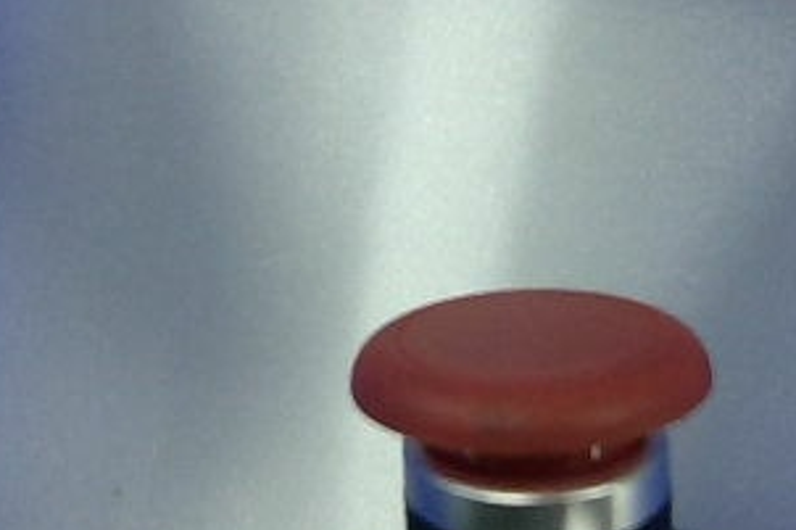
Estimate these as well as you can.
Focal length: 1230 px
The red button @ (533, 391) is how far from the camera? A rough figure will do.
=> 13 centimeters
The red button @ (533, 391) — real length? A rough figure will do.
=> 4 centimeters
